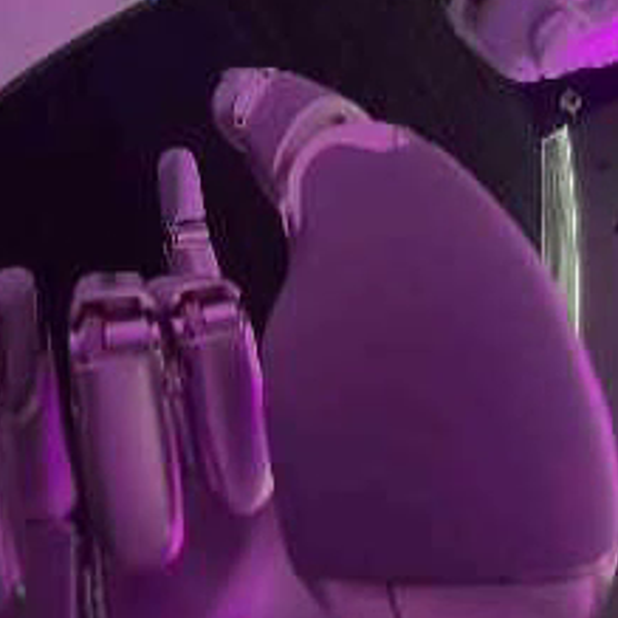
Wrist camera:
depth at the surface at (80, 26) = 21.5 cm
measured depth of the surface at (66, 43) = 21.6 cm
the surface at (74, 26) z distance from camera = 20.8 cm
camera depth of the surface at (86, 15) = 20.9 cm
distance the surface at (66, 43) to the surface at (80, 26) = 1.5 cm
d(the surface at (86, 15), the surface at (74, 26)) = 1.1 cm
